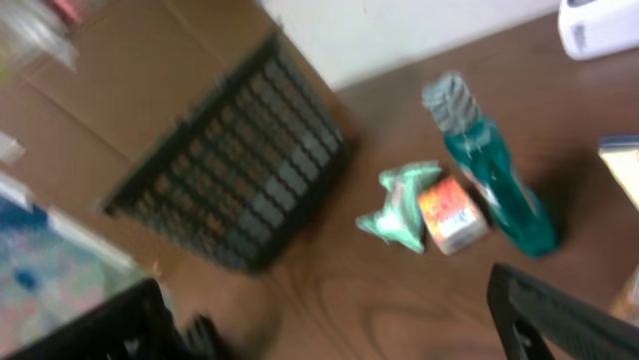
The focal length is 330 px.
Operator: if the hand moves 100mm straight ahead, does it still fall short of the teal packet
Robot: yes
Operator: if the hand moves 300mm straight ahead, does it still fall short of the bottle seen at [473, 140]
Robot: no
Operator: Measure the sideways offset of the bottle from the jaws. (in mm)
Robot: Just about 112mm right.
